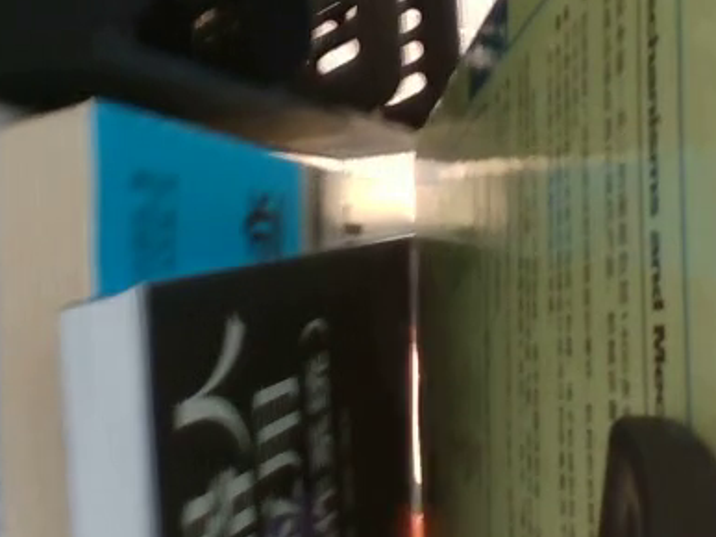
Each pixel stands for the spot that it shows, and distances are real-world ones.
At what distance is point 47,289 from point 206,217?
5.8 centimetres

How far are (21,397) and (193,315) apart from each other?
39 mm

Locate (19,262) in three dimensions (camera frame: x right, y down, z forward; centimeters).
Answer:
(-6.9, -0.1, 22.9)

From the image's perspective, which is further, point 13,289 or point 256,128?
point 256,128

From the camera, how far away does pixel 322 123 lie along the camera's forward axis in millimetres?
345

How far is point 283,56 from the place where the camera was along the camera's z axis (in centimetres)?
30.7

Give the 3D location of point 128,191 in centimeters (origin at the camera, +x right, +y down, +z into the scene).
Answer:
(-4.9, -1.6, 23.8)

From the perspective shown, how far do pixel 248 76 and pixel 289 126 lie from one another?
0.03 metres

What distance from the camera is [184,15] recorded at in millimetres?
320

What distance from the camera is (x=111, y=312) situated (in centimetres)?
20.9

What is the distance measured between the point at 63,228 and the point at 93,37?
3.9cm

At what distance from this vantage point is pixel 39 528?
22.5cm

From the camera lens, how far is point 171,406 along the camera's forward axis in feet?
0.70

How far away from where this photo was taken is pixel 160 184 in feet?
0.83

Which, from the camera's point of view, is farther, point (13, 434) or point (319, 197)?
point (319, 197)

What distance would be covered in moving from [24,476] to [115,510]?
0.03 m

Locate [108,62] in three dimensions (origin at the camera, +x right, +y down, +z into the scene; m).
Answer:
(-0.050, -0.042, 0.224)

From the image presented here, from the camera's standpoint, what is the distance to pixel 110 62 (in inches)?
8.84

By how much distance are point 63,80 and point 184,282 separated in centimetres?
5.1

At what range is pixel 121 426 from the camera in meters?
0.21

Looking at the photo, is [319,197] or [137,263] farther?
[319,197]
